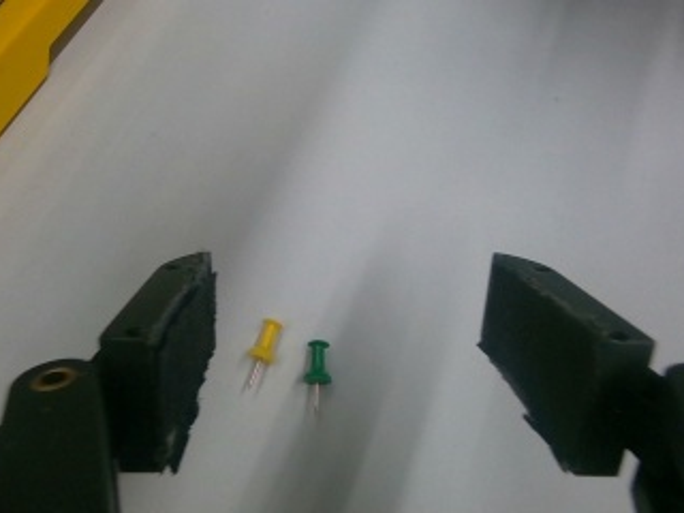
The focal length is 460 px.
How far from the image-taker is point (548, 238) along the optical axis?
6.70 inches

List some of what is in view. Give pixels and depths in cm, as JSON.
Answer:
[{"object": "green push pin", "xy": [317, 364], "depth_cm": 14.2}, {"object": "yellow push pin", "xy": [266, 345], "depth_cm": 14.3}]

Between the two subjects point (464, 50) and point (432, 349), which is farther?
point (464, 50)

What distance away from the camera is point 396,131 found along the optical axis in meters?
0.186

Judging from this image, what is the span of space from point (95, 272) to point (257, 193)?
0.063 m

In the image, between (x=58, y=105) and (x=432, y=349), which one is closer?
(x=432, y=349)

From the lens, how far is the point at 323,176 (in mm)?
175

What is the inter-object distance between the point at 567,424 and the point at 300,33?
0.189m

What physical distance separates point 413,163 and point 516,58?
0.244 feet

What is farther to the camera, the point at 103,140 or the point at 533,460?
the point at 103,140

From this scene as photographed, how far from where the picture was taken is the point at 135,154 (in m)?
0.174

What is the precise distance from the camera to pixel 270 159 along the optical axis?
0.177 meters

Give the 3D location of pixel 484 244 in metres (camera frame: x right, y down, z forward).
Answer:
(0.050, -0.004, 0.168)

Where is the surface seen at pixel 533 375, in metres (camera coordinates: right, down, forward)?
(0.035, 0.022, 0.088)

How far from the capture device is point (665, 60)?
210mm

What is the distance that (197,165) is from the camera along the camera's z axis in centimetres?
17.4

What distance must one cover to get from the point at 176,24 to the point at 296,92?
69 millimetres

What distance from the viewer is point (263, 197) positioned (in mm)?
170
